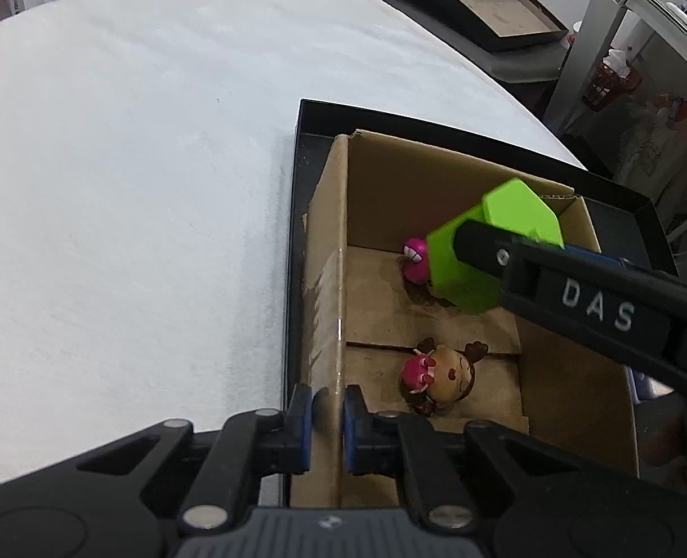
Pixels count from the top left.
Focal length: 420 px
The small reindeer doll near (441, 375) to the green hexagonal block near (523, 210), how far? Roughly 9.8cm.
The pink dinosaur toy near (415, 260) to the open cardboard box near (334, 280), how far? Roughly 10.5cm.
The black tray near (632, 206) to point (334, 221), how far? Roughly 41.2cm.
